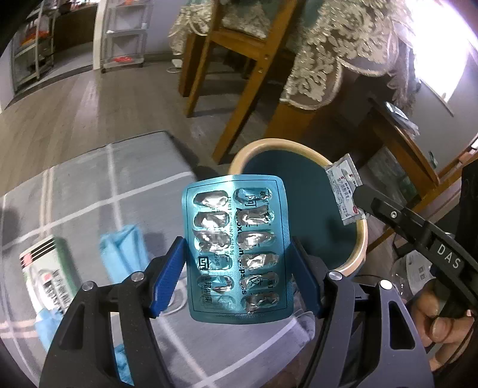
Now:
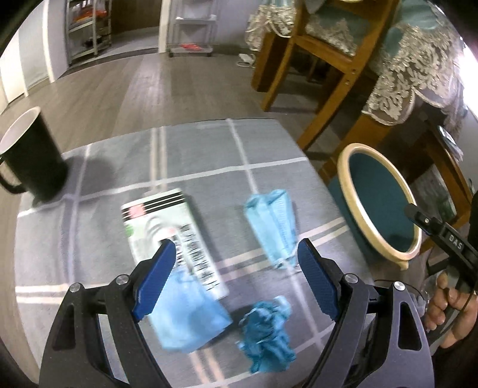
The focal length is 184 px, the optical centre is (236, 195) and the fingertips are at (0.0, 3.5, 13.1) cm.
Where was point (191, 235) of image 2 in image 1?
[60, 280]
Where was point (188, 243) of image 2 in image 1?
[59, 287]
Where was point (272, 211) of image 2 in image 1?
[122, 251]
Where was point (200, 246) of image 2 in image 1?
[66, 289]
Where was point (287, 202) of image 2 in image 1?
[137, 239]
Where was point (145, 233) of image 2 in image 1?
[33, 279]
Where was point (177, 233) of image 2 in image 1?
[52, 278]
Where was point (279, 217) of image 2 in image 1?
[129, 257]
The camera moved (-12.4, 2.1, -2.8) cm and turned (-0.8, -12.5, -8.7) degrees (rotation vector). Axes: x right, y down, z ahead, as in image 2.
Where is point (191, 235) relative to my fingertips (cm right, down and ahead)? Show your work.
In image 1: (60, 280)
Lens distortion: too large to triangulate
Depth by eye ≈ 17.5 cm
Right of the camera ≈ -4.5 cm
Down from the camera ≈ 4.0 cm
Offset = (right, down, depth) - fingertips = (-4.5, 4.0, 17.5) - (0.0, 3.5, 13.1) = (-4.5, 0.5, 4.4) cm
Is that point where the fingertips would close? no
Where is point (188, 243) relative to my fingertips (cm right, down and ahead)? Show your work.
In image 1: (59, 287)
Lens distortion: too large to triangulate
Depth by eye ≈ 17.0 cm
Right of the camera ≈ -4.7 cm
Down from the camera ≈ 4.6 cm
Offset = (right, down, depth) - fingertips = (-4.7, 4.6, 17.0) - (0.0, 3.5, 13.1) = (-4.7, 1.1, 3.9) cm
Is that point where the fingertips would close? no
